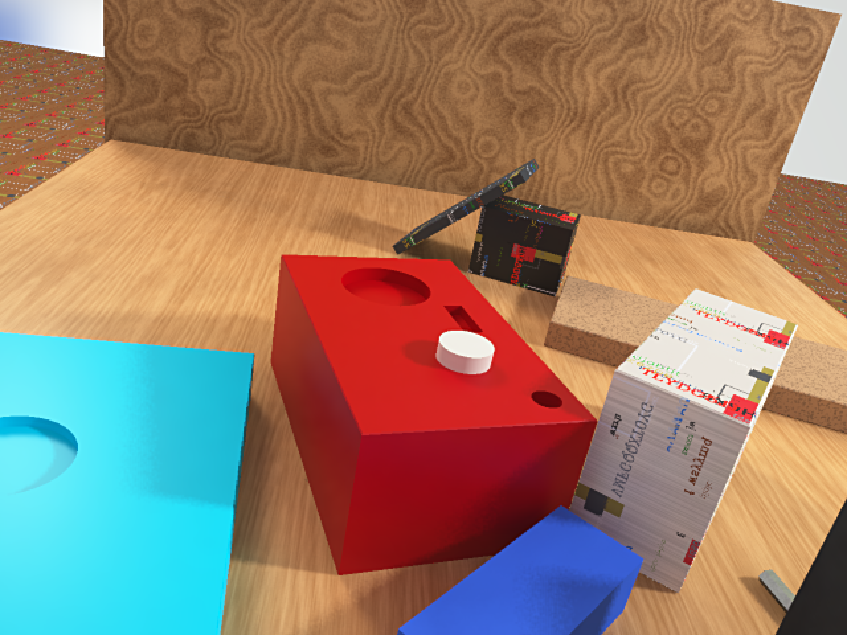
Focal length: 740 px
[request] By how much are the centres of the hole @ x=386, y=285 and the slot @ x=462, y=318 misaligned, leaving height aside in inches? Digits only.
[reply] 1.9
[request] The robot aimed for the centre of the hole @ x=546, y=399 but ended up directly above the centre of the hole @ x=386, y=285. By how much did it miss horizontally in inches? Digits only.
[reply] 4.7
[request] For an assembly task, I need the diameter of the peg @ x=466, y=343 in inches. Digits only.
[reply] 1.0
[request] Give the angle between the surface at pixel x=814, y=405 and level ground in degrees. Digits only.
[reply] 90
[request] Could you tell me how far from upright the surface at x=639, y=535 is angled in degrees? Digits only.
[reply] 0
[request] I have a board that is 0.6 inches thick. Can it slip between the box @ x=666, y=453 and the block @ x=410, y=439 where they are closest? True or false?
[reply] False.
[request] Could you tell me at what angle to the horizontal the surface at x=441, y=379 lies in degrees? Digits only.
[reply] 0
